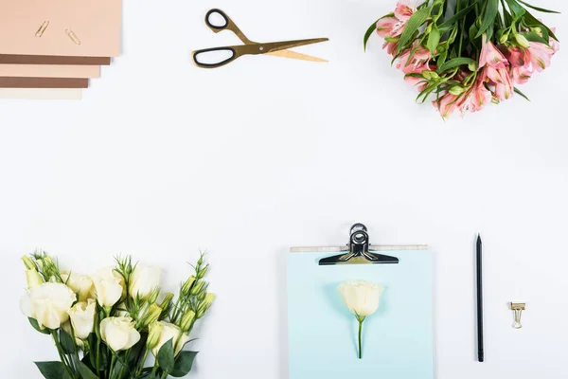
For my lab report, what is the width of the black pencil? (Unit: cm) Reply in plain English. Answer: In reality, the black pencil is 0.7 cm wide.
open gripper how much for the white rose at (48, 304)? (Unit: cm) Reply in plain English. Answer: From the image, the width of the white rose at (48, 304) is estimated at 7.6 cm.
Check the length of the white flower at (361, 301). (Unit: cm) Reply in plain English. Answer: Lengthwise, the white flower at (361, 301) comes in at around 10.8 cm.
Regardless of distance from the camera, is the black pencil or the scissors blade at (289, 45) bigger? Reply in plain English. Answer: Judging true size, the larger of the black pencil and the scissors blade at (289, 45) is the black pencil.
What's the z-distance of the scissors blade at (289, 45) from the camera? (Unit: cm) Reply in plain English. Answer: From where the picture was taken, the scissors blade at (289, 45) is about 118.6 cm away.
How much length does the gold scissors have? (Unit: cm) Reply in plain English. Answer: In the real world, the longest dimension of the gold scissors is about 19.8 cm.
